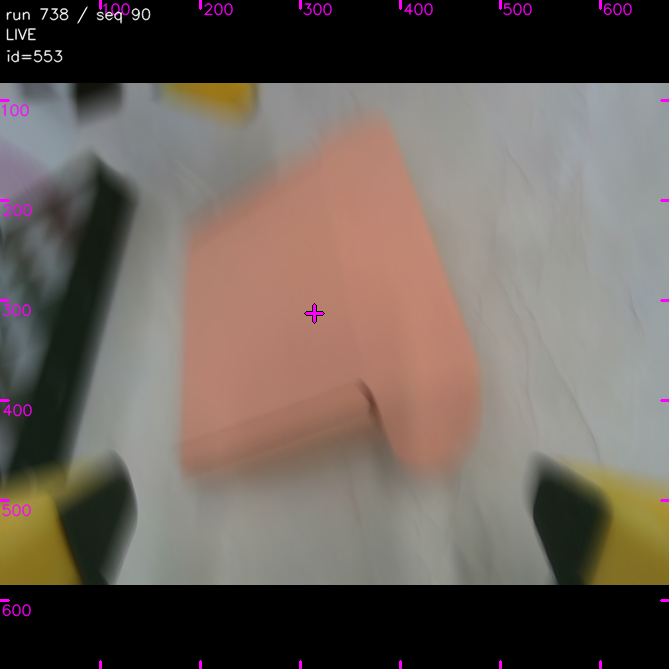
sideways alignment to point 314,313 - 0.7 cm left
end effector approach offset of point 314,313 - 9.9 cm
